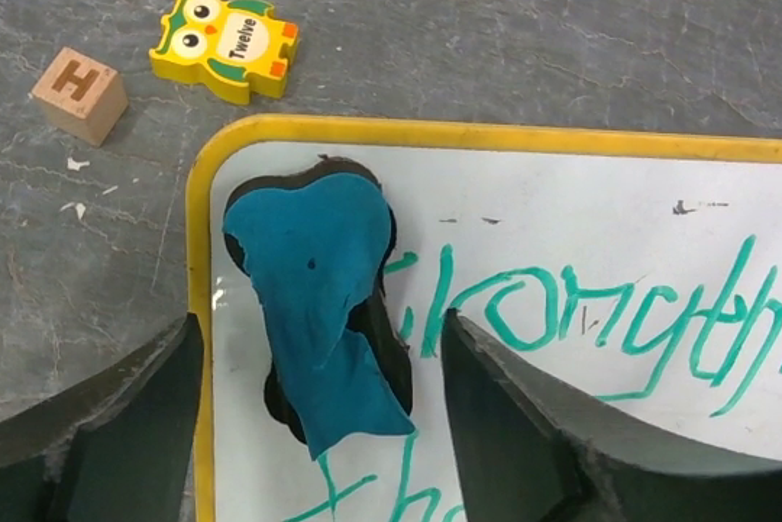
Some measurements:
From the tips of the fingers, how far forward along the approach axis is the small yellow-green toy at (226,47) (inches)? About 8.1 in.
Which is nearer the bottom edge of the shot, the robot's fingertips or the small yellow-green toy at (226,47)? The robot's fingertips.
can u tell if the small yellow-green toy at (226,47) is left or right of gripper Left.
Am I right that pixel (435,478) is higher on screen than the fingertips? No.
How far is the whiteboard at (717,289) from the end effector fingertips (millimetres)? About 119 mm.
